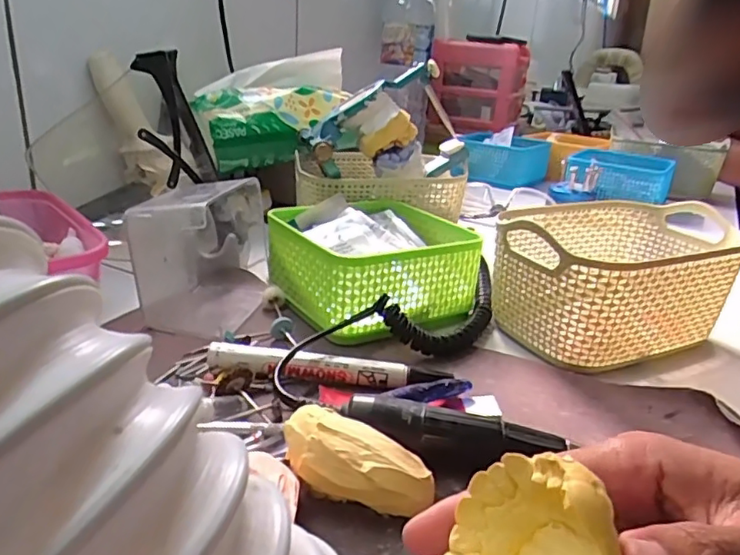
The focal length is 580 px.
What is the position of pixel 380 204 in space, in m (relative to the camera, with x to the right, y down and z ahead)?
(0.009, -0.066, 0.528)

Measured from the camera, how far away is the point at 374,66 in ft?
3.14

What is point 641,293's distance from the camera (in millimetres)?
358

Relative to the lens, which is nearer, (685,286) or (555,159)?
(685,286)

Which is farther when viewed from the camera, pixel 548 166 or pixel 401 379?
pixel 548 166

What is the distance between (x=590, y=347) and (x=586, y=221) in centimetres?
15.4

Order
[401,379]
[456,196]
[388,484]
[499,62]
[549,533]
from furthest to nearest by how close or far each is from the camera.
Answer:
[499,62]
[456,196]
[401,379]
[388,484]
[549,533]

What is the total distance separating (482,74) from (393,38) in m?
0.28

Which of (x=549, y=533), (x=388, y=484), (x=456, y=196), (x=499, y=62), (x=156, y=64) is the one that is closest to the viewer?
(x=549, y=533)

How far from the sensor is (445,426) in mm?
274

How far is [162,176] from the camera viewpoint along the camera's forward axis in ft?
1.77

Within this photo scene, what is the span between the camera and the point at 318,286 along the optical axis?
40.4cm

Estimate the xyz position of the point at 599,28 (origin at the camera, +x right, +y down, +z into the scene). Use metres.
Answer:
(0.951, -1.034, 2.419)

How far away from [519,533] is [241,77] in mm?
579

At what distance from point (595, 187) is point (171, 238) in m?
0.56

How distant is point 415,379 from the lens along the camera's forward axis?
34.3 cm

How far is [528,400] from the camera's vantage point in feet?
1.14

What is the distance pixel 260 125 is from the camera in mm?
600

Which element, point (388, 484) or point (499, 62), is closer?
point (388, 484)

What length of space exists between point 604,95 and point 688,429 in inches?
71.89

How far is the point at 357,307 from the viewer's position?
389 millimetres

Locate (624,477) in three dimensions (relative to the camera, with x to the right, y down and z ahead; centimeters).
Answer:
(8.3, 6.6, 19.1)

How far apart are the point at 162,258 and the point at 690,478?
35.2 centimetres
